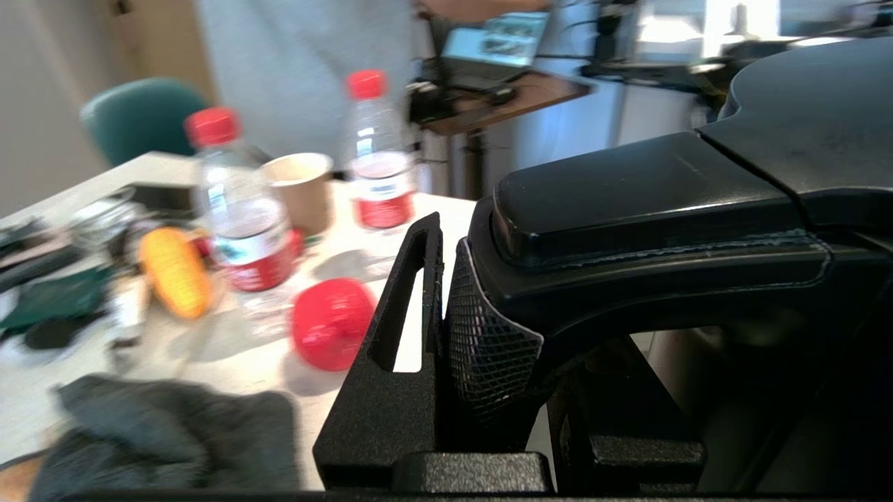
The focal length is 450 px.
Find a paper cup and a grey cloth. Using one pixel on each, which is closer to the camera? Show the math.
Paper cup: at (300, 189), depth: about 51.1 cm
Grey cloth: at (174, 432), depth: about 31.3 cm
Comparison: 31.3 < 51.1
Closer: grey cloth
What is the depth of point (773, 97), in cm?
8.8
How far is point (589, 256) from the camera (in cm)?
6.8
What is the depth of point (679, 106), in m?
1.447
